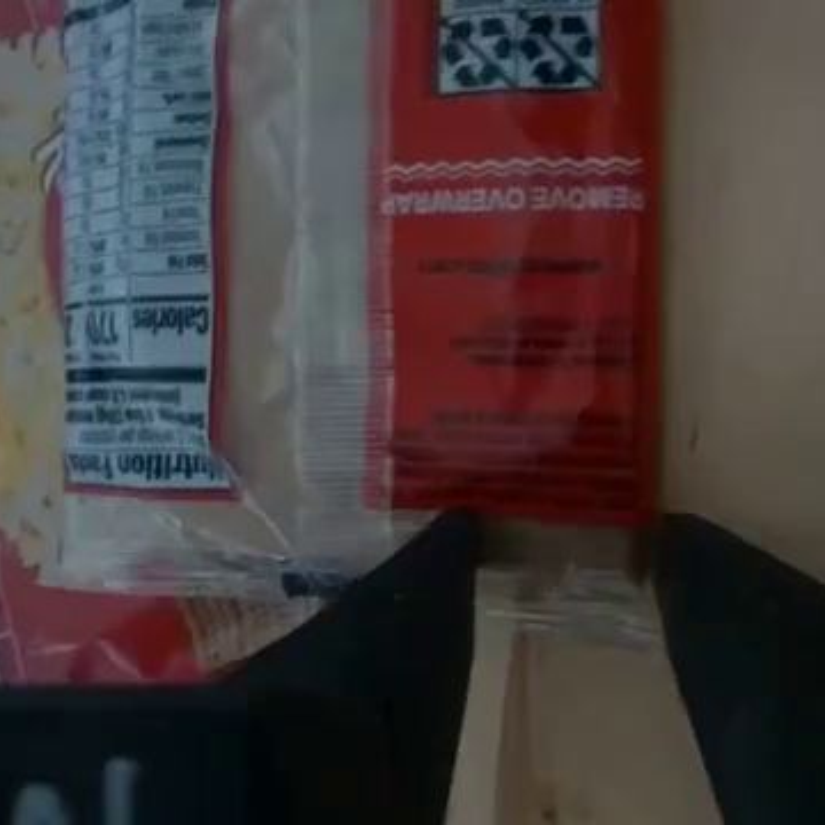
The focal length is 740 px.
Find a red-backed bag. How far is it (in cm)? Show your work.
Position in the image: (516, 111)
Edges: (374, 260), (656, 262)
Span in the image = sqrt((656 - 374)^2 + (262 - 260)^2) = 282 px
Real span: about 3.8 cm
Distance = focal length * real span / span in the image = 740 * 3.8 / 282 = 10.0 cm
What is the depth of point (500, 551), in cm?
9.9
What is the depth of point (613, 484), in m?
0.094
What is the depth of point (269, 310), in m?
0.110
